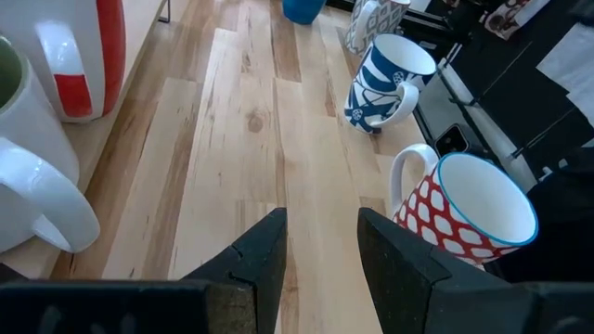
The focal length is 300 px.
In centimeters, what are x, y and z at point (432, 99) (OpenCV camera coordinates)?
(97.1, -51.0, 218.4)

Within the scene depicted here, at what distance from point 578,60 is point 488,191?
6.724ft

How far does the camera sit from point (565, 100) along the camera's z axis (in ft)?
5.53

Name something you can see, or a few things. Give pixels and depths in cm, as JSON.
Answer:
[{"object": "red-and-white patterned mug", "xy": [464, 200], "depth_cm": 26.3}]

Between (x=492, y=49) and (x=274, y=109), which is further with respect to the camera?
(x=492, y=49)

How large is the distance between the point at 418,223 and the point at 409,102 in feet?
0.46

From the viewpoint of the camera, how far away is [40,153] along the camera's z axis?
0.494ft

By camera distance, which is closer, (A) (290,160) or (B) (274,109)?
(A) (290,160)

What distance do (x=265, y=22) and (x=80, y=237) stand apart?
474 mm

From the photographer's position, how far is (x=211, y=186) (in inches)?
11.21

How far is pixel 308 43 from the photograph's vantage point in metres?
0.52

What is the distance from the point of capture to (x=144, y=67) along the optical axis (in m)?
0.36

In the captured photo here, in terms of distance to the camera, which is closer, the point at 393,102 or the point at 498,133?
the point at 393,102

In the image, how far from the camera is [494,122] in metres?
2.08

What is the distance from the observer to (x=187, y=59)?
15.52 inches

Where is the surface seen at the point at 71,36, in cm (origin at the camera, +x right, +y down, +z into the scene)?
(-12.5, -7.3, 16.3)

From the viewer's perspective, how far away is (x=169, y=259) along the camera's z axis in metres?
0.23

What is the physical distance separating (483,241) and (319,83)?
1.043ft
